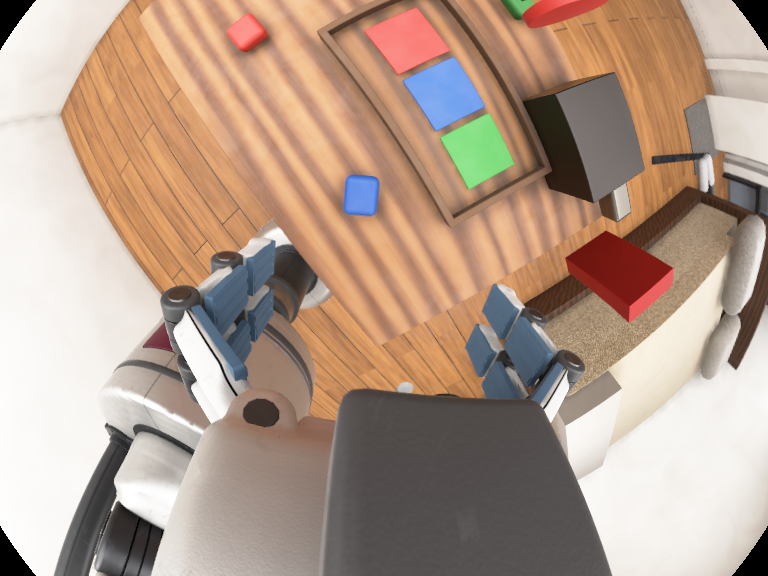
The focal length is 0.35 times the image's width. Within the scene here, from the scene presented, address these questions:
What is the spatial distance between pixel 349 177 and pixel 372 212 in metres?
0.06

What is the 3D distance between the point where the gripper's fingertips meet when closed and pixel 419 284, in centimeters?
33.1

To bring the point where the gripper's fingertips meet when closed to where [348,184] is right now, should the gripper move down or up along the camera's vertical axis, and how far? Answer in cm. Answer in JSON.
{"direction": "up", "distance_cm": 15.3}

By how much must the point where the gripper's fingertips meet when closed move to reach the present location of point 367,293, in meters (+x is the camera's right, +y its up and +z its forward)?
(-0.027, -0.003, 0.330)

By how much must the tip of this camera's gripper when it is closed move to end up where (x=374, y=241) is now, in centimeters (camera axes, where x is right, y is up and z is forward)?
(-1.3, 8.2, 28.6)

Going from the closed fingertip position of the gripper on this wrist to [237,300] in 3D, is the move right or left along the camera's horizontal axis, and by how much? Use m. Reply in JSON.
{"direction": "left", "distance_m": 0.056}

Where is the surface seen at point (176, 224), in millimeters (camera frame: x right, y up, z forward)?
(-1134, 347, 1160)

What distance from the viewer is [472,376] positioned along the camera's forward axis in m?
1.71

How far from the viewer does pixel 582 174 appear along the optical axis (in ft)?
0.91

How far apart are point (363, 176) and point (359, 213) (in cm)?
5.5

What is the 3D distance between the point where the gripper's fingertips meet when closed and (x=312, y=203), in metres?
0.31

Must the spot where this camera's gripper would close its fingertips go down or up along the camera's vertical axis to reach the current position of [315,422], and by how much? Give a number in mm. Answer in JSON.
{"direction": "down", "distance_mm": 22}

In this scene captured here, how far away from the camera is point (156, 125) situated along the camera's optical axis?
2.924 feet

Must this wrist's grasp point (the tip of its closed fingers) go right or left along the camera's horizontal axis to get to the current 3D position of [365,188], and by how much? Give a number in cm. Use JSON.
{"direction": "left", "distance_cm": 2.4}

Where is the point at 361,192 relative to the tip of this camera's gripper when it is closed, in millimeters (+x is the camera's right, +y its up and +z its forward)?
(-30, 142, 220)

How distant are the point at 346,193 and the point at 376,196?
4.3 cm

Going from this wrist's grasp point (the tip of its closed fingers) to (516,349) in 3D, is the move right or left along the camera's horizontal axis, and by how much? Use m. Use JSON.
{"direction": "right", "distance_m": 0.063}

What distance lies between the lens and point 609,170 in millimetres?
264

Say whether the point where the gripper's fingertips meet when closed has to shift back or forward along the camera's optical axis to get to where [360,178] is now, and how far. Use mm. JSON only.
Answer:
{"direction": "forward", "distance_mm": 213}

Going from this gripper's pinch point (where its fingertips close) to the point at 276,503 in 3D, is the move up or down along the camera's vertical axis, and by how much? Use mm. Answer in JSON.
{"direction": "down", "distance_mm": 27}
